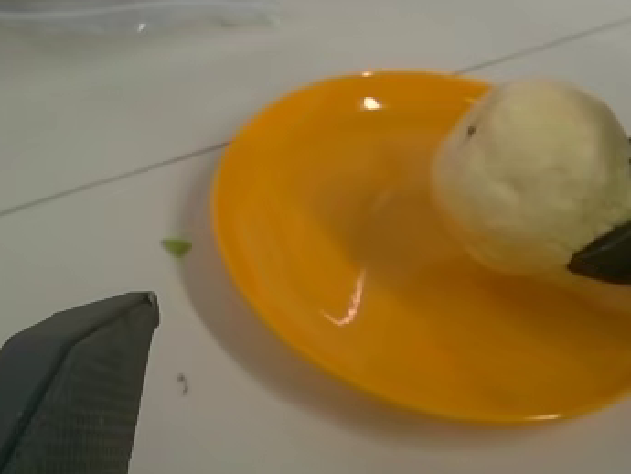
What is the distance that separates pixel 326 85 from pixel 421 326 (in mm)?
132

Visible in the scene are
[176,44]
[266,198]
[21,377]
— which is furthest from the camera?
[176,44]

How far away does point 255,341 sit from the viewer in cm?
25.3

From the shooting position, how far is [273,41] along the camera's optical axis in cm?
40.7

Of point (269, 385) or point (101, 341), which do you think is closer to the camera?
point (101, 341)

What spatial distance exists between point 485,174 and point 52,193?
0.568ft

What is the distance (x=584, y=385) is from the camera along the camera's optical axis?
0.244 m

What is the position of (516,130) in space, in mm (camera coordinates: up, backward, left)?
(36, -246, -69)

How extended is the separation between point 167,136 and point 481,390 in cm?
18.3

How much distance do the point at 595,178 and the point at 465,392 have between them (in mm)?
85

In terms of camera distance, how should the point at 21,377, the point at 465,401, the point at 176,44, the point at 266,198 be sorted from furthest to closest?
the point at 176,44 > the point at 266,198 > the point at 465,401 > the point at 21,377

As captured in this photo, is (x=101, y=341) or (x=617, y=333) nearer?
(x=101, y=341)

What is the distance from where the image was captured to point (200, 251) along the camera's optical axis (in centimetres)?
28.1

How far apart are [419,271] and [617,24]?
11.61 inches

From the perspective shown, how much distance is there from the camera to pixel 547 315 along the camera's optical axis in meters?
0.271

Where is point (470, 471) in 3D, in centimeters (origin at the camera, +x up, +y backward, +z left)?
(-7.5, -22.7, -5.0)

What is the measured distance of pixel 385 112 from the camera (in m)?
0.348

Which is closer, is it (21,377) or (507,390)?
(21,377)

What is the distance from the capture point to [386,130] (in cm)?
34.5

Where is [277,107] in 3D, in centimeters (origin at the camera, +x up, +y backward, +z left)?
(5.7, -32.3, 1.7)

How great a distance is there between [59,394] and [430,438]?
0.183m

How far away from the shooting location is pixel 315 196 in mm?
308

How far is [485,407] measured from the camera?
0.235 metres
